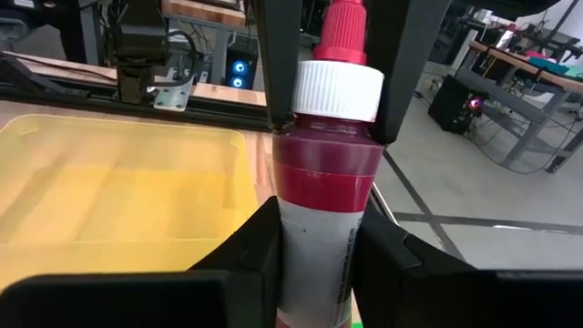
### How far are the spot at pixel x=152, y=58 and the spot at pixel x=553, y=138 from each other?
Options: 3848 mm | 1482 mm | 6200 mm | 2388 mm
3848 mm

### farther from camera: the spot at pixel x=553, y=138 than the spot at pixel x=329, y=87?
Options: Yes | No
Yes

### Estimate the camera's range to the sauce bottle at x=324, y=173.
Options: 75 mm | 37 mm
75 mm

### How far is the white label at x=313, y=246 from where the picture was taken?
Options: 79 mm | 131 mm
79 mm

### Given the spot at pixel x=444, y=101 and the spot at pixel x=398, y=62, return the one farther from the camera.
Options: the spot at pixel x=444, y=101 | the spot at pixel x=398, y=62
the spot at pixel x=444, y=101

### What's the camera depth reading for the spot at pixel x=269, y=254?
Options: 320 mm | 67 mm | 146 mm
67 mm

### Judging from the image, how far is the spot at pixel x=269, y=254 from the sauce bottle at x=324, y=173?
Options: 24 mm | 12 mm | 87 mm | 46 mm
24 mm

